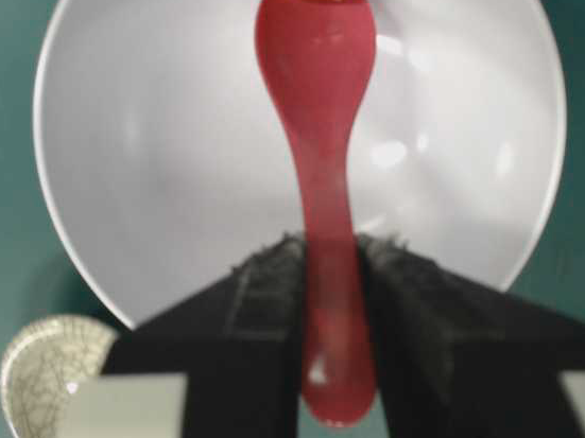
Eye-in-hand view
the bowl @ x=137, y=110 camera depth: 9 inches
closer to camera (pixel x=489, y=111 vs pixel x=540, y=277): Pixel x=489, y=111
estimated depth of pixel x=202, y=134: 10 inches
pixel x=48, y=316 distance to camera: 12 inches
